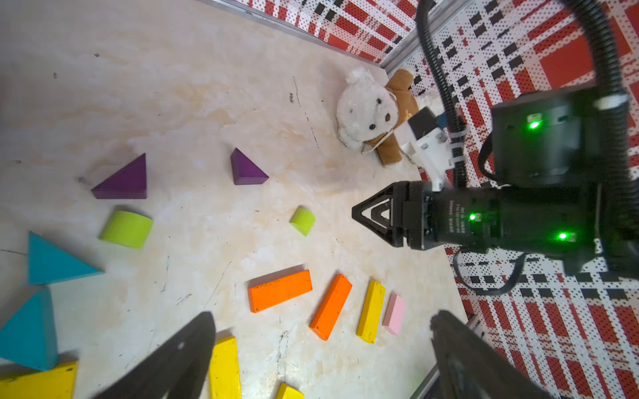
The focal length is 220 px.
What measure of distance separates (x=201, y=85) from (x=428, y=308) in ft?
1.950

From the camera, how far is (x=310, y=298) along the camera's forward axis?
34.3 centimetres

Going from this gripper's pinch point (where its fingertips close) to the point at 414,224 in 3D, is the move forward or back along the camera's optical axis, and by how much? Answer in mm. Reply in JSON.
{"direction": "forward", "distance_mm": 129}

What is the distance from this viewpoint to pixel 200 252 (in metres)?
0.274

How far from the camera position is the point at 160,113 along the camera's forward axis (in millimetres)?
290

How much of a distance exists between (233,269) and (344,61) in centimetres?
53.0

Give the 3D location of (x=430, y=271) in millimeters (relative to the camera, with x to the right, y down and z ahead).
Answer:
(262, 168, 545)

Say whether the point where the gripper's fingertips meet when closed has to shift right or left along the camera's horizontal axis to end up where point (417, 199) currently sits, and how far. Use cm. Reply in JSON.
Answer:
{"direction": "right", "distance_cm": 9.4}

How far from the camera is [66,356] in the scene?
194mm

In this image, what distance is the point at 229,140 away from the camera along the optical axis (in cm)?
33.4

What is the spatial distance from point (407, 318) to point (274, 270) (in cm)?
30.7

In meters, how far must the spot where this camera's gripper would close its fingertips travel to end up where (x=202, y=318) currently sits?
0.049

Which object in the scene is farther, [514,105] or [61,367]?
[61,367]

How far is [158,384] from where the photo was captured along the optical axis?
2.60 inches

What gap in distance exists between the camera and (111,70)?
27.1 cm

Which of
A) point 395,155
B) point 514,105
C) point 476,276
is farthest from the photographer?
point 476,276

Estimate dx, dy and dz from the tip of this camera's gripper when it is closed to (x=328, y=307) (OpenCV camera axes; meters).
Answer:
(0.010, 0.106, 0.246)

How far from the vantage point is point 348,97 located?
44.0 cm

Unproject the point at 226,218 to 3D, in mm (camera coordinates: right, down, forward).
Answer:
(-129, 26, 303)

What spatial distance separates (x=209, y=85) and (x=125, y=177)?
7.10 inches

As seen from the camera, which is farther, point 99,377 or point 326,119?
point 326,119

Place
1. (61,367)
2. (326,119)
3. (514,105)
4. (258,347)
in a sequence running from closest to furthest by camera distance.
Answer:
(514,105) < (61,367) < (258,347) < (326,119)

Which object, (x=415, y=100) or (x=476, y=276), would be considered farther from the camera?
(x=476, y=276)

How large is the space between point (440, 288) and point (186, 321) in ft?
1.785

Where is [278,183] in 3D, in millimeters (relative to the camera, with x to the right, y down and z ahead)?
(-71, -21, 363)

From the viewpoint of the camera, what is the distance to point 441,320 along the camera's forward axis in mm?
85

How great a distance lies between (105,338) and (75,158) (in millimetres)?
172
